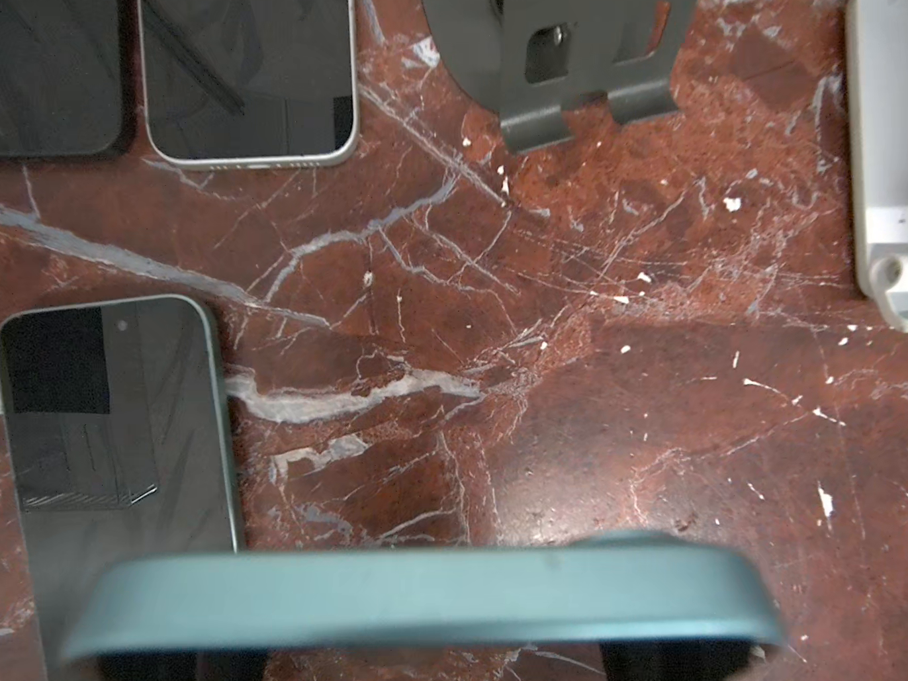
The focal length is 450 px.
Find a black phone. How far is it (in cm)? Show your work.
Pixel: (112, 384)
Edge pixels: (23, 534), (237, 501)
Apparent size = sqrt((237 - 23)^2 + (534 - 501)^2) = 217 px
Physical size ≈ 7.3 cm
Distance = focal length * physical size / apparent size = 450 * 7.3 / 217 = 15.1 cm
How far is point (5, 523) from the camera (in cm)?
15.9
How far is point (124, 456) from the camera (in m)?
0.152
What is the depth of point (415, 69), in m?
0.159
